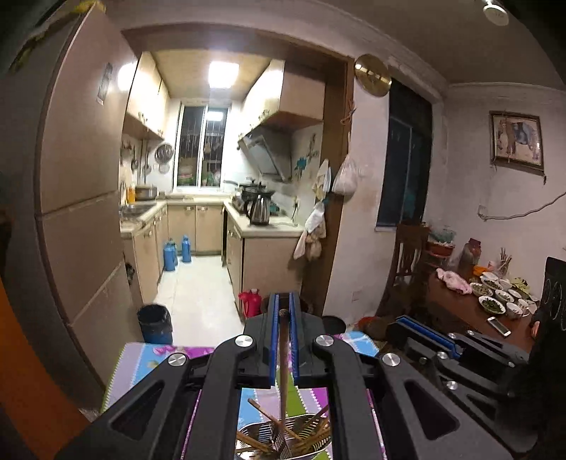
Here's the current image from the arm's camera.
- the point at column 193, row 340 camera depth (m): 1.5
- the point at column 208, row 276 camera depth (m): 2.5
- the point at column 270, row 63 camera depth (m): 1.5
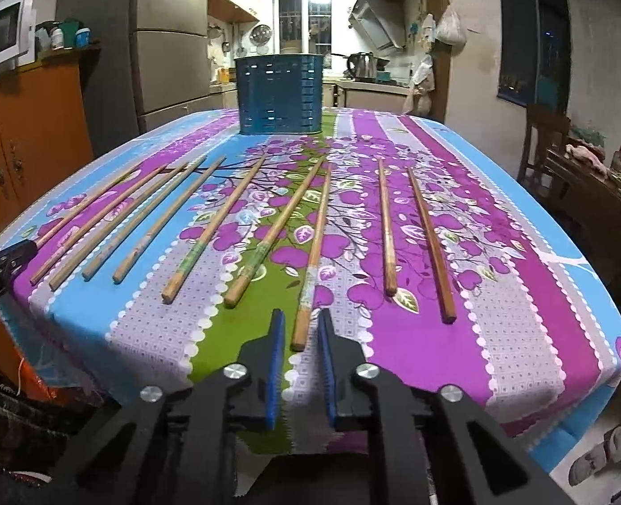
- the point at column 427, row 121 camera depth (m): 0.7
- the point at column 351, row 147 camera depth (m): 0.4
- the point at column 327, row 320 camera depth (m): 0.1
